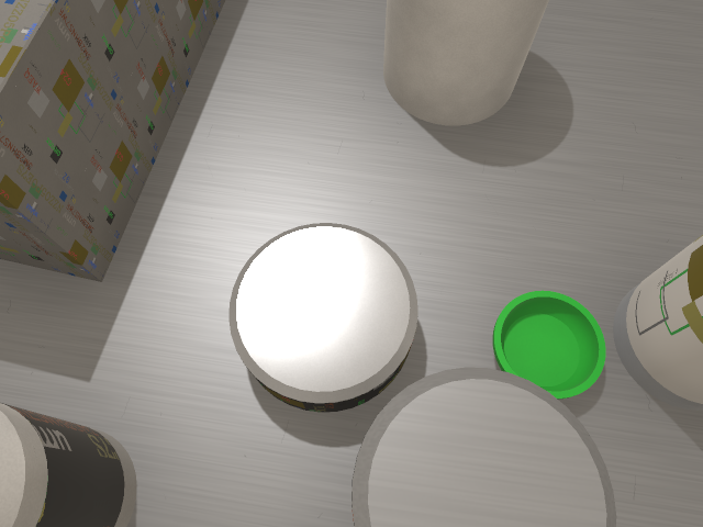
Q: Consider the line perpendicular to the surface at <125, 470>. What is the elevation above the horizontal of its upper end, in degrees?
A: 0
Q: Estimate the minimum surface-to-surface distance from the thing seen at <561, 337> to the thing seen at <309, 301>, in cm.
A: 4
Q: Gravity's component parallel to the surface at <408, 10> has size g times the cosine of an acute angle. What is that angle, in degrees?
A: 0
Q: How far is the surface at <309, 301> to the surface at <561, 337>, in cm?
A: 13
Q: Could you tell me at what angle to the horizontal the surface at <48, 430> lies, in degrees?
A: 90
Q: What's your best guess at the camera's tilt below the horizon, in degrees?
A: 67
